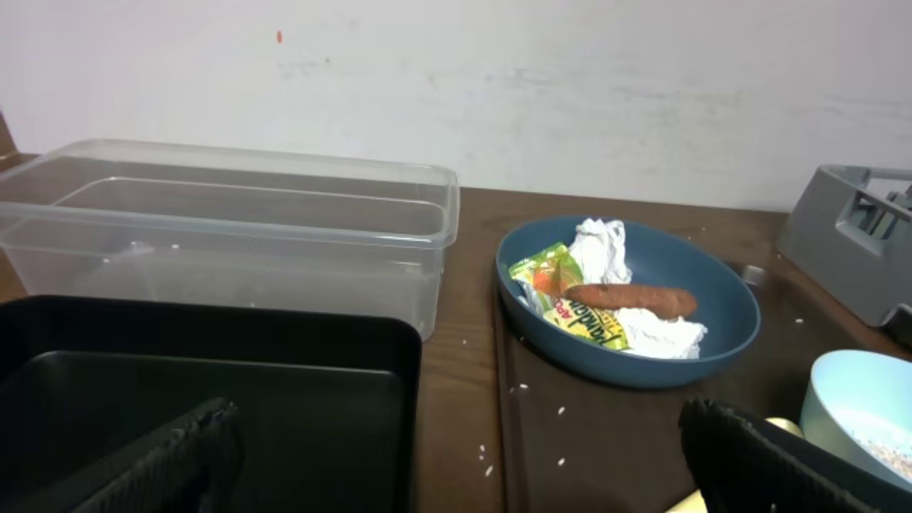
Is the large dark blue dish at (666,262) more or less of a hazard to an arm working on the right side of the view than to one on the left?

More

If something struck the orange-brown sausage on its right as seen in the photo, would the orange-brown sausage move toward the edge or the middle of the frame?

The middle

Does the large dark blue dish at (666,262) come before or after the image centre in a left-to-right scan?

After

